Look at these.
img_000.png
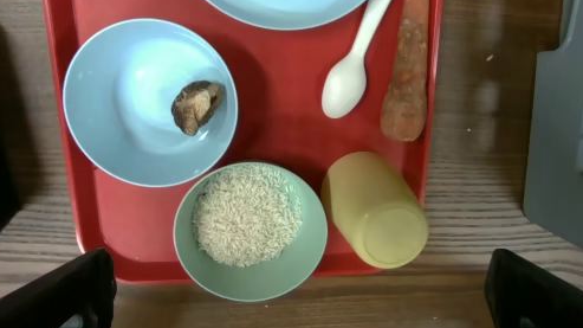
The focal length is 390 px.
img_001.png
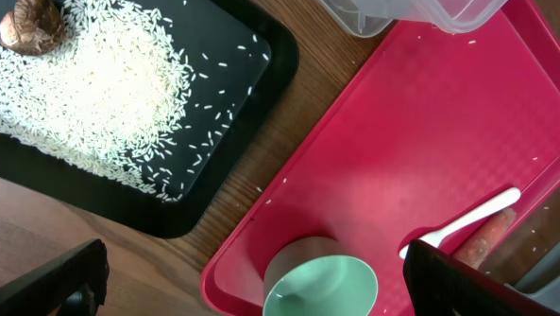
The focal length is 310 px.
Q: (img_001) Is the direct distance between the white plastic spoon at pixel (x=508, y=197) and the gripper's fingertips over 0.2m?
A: Yes.
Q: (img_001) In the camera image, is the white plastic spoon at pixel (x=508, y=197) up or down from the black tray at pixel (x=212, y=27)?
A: down
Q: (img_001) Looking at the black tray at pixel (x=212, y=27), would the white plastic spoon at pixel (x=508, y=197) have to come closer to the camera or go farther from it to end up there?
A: closer
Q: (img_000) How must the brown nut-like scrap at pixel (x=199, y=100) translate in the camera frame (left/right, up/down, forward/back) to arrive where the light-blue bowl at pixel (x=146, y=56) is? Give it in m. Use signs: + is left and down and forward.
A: +0.047, -0.037, +0.019
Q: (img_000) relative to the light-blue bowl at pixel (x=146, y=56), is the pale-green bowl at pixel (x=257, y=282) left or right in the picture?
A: right
